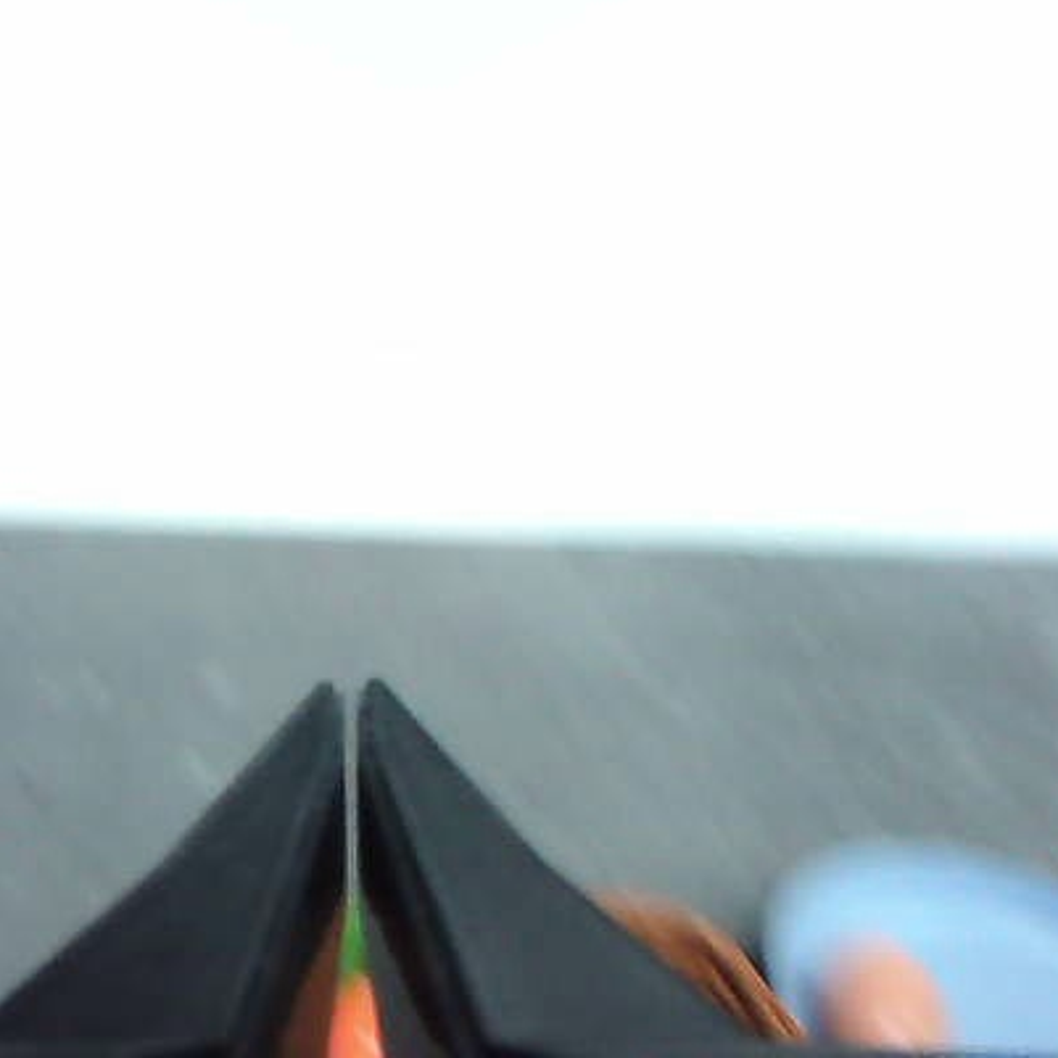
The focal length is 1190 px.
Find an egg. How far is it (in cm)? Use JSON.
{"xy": [879, 998], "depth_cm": 43.9}
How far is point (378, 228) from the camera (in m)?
0.78
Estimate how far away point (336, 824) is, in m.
0.10
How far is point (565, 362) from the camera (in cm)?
85.3
